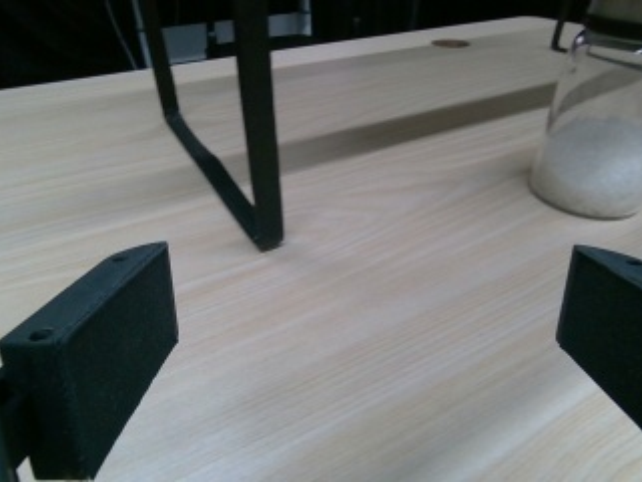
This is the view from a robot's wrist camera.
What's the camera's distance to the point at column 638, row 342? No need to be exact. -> About 0.08 metres.
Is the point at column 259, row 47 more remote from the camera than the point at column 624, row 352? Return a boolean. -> True
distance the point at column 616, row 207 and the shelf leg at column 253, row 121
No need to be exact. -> About 0.23 metres.
